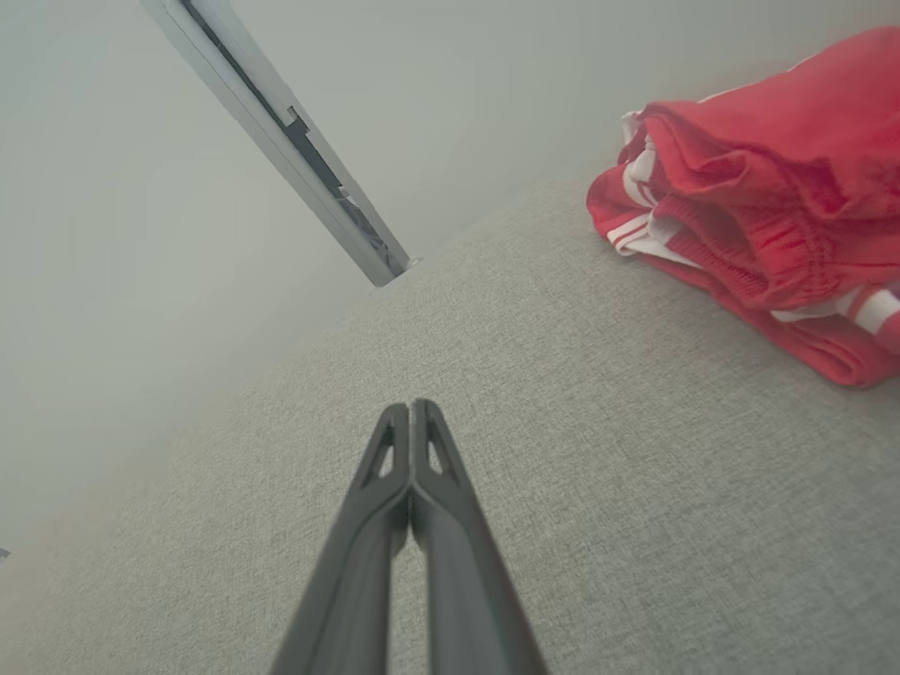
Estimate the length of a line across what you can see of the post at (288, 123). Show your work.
Actual span ≈ 7.5 cm
Endpoints: (258, 147), (306, 110)
Span in the image = √((306 − 258)² + (147 − 110)²) = 61 px
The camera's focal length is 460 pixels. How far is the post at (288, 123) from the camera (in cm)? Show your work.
Depth = focal length × actual span ÷ span in the image = 460 × 7.5 ÷ 61 = 56.6 cm
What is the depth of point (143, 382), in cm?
74.6
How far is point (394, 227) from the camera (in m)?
0.667
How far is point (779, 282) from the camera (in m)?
0.146
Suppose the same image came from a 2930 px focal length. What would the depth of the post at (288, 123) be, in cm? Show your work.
Depth = focal length × actual span ÷ span in the image = 2930 × 7.5 ÷ 61 = 360.2 cm
